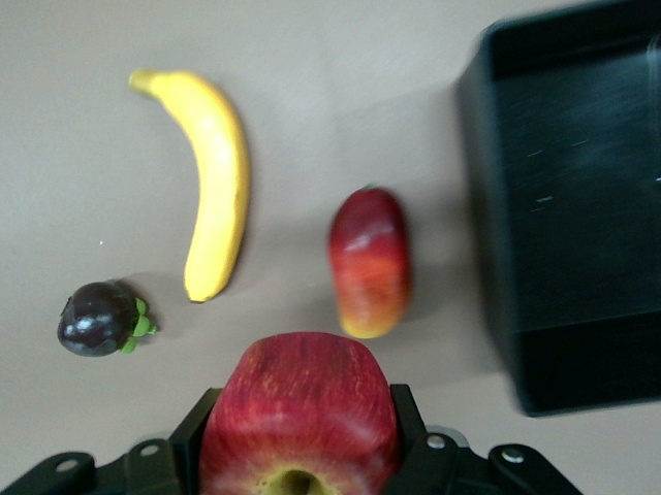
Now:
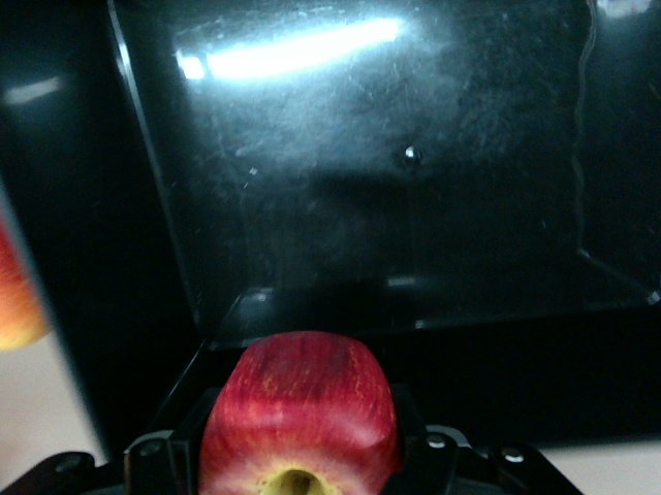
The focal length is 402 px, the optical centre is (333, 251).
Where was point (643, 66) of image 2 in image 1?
out of view
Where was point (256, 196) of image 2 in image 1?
[543, 218]
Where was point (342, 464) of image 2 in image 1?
moved
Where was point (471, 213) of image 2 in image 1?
out of view
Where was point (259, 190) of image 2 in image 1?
[546, 213]
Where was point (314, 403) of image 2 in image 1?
moved
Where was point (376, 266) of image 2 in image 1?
[629, 266]
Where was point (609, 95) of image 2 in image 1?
out of view
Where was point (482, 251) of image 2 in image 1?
out of view
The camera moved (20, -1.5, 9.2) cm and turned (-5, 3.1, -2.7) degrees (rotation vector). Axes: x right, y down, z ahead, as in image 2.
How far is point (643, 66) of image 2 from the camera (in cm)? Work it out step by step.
In image 1: out of view, so can't triangulate
Depth ≈ 20.7 cm
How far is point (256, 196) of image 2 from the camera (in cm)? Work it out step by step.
In image 1: (543, 218)
Lens distortion: small
Corrected for the turn = (543, 218) rotated by (5, -3.1, 2.7) degrees = (520, 193)
Parallax in x = 520 - 256 = 264 px
Pixels from centre = 520 - 333 = 187 px
Depth = (focal length * move right - pixels from centre * move ahead) / parallax = (402 * 20 - 187 * 9.2) / 264 = (8040 - 1720.4) / 264 = 6319.6 / 264 = 23.9 cm
